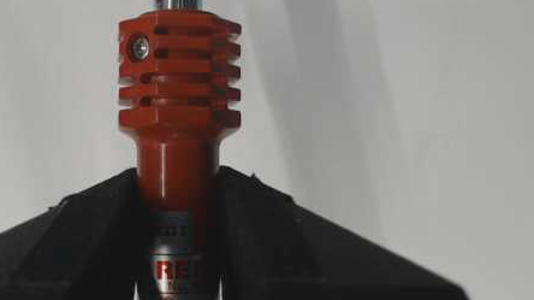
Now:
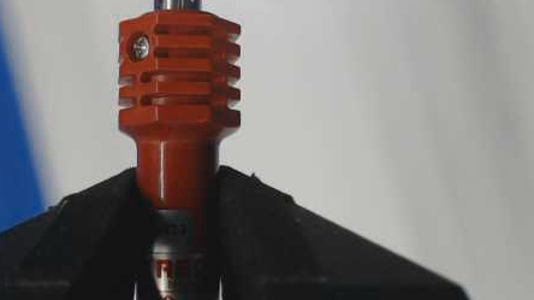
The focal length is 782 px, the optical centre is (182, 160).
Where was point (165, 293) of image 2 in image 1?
moved
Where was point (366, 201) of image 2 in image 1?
[287, 171]
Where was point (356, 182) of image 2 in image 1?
[274, 147]
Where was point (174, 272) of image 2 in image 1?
moved
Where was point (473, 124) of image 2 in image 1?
[426, 65]
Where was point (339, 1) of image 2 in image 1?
out of view
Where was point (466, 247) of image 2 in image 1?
[410, 221]
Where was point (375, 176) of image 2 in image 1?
[299, 138]
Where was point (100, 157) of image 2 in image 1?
out of view
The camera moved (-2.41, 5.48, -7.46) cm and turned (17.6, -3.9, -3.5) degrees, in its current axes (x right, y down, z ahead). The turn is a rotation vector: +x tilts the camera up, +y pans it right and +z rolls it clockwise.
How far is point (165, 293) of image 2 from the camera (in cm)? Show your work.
Match in image 1: it moved, so can't triangulate
Estimated depth ≈ 14.4 cm
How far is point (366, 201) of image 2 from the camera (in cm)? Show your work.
Match in image 1: (287, 171)
Lens distortion: small
With the camera's turn undone = (287, 171) rotated by (-17.6, 3.9, 3.5) degrees = (341, 431)
Parallax in y = 431 − 201 = 230 px
Pixels from centre = 431 − 160 = 271 px
Depth = (focal length × move down − pixels from centre × move ahead) ÷ parallax = (782 × 5.48 − 271 × (-7.46)) ÷ 230 = (4285.36 − (-2021.66)) ÷ 230 = 6307.02 ÷ 230 = 27.4 cm
